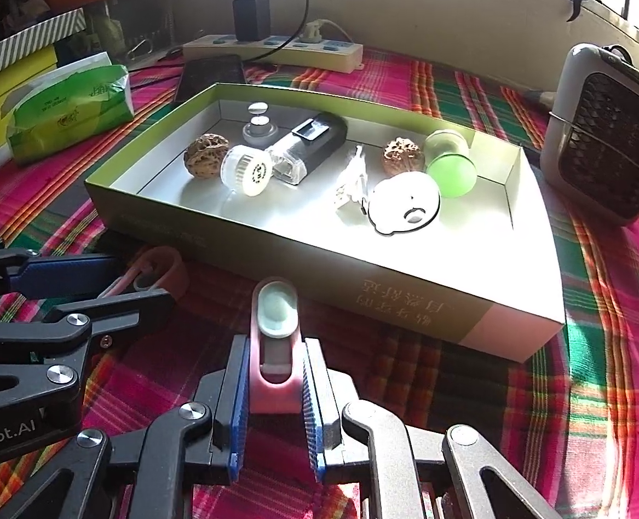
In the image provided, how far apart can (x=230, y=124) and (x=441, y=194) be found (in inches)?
6.69

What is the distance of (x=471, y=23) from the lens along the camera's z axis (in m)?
0.382

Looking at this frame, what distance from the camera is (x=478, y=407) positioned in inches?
4.70

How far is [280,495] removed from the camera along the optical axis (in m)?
0.095

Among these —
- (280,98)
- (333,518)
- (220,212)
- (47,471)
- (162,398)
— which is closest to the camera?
(47,471)

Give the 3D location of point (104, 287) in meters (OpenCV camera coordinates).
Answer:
(-0.100, 0.013, 0.135)

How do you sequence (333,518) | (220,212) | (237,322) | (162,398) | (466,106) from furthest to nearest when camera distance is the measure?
(466,106)
(220,212)
(237,322)
(162,398)
(333,518)

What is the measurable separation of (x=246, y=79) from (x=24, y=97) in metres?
0.239

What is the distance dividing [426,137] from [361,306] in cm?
14.2

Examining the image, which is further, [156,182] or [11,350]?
[156,182]

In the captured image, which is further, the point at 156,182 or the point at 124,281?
the point at 156,182

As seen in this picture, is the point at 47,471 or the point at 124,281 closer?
the point at 47,471

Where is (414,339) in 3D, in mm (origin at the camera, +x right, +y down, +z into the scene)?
(42, 34, 139)

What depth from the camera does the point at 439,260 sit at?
16.8 centimetres

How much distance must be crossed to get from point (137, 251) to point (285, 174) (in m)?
0.096

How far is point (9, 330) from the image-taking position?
0.060 meters

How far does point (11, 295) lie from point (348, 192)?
0.207m

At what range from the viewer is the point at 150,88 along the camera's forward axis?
1.062 feet

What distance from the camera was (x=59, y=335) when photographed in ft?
0.236

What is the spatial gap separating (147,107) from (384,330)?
31.0 centimetres

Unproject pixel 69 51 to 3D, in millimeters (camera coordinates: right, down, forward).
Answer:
(-399, -355, 364)

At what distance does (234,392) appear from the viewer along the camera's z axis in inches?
3.27

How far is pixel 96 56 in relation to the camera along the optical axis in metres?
0.219
